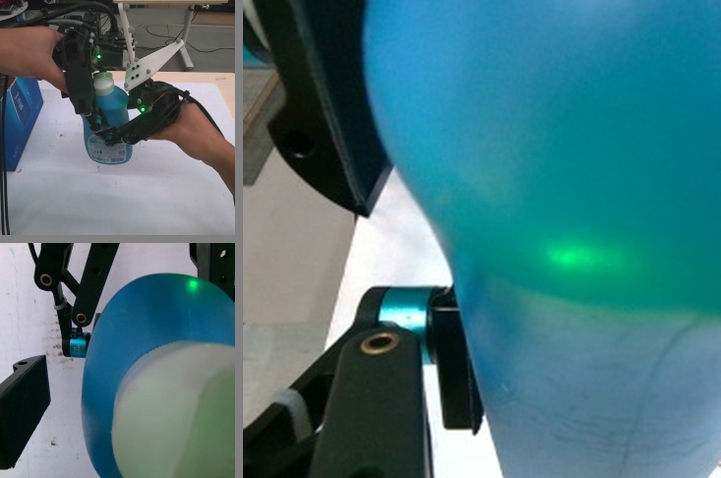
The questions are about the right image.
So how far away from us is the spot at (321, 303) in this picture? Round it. The camera is 118 centimeters from the spot at (321, 303).
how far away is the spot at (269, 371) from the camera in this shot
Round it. Close to 41 centimeters.
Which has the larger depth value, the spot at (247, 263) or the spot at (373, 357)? Farther: the spot at (247, 263)
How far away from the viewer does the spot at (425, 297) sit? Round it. Around 9 centimeters.
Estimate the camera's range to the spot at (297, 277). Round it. Looks like 124 centimeters.
